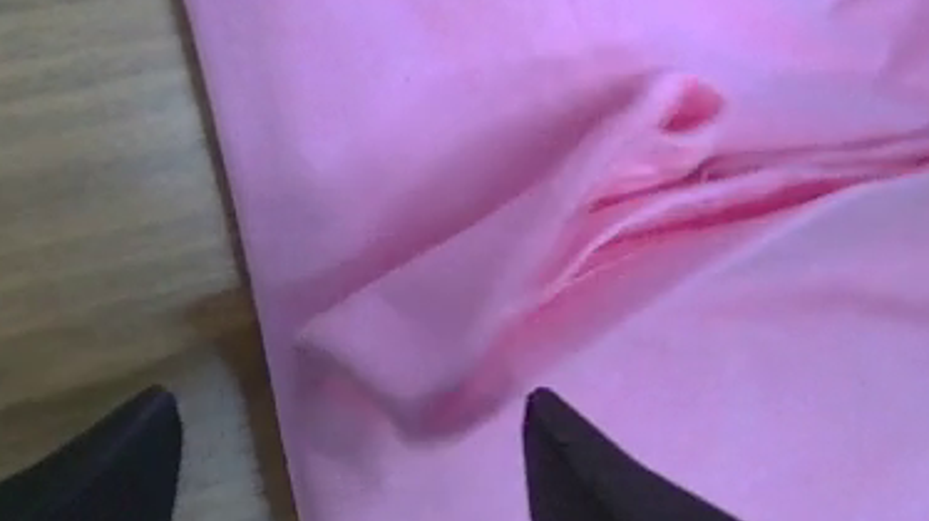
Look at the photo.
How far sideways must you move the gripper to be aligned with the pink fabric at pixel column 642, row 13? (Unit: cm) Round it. Roughly 6 cm to the right.
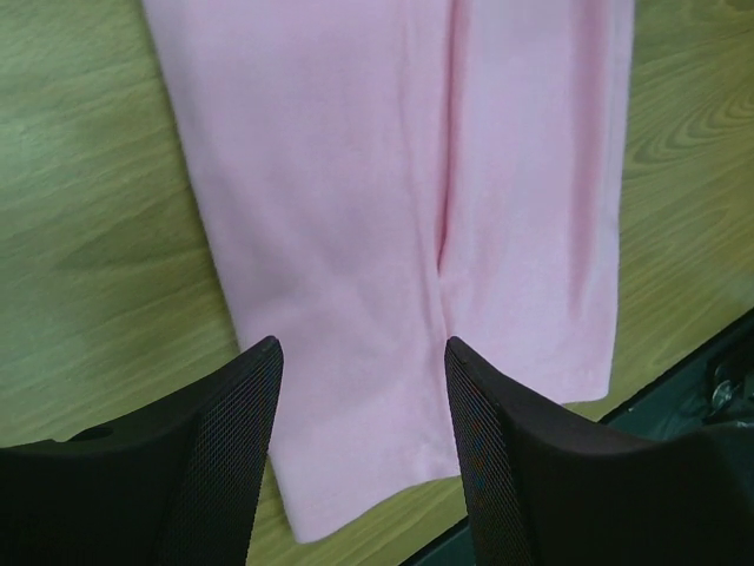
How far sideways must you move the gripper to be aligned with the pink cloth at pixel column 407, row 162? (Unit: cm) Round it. Roughly 2 cm to the right.
